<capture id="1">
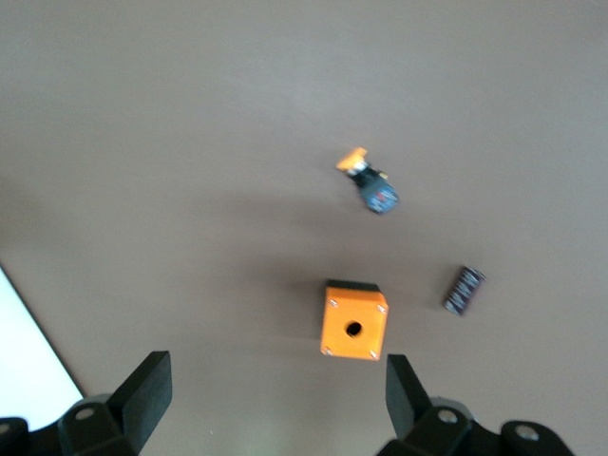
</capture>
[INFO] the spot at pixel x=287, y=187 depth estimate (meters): 0.473
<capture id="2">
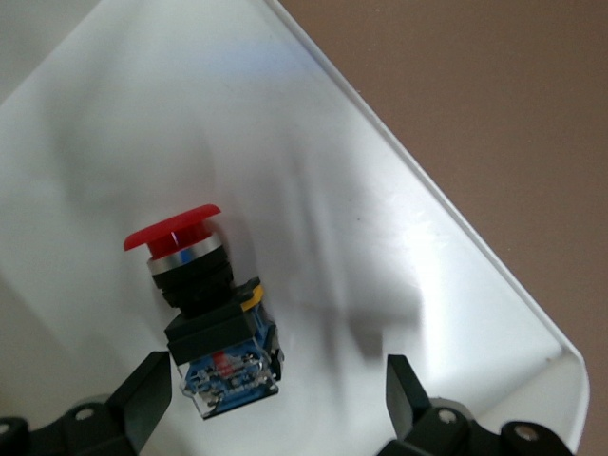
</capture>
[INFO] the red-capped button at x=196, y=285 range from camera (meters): 0.140
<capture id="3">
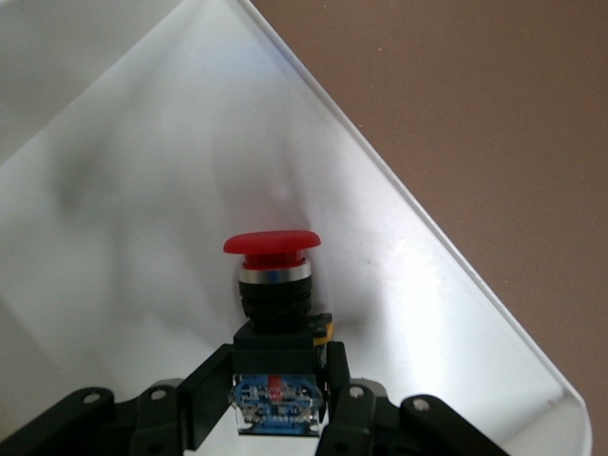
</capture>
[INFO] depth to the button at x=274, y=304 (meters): 0.142
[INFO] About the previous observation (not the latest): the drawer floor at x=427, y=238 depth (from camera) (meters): 0.162
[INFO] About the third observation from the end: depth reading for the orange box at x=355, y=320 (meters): 0.450
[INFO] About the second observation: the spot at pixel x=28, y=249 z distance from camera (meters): 0.172
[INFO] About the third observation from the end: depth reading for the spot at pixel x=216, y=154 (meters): 0.464
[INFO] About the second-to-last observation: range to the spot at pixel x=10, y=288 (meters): 0.175
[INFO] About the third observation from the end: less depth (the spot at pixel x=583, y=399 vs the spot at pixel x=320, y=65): spot at pixel x=320, y=65
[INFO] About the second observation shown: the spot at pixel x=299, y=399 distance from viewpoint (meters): 0.176
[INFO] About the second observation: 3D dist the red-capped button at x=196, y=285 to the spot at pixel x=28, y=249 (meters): 0.096
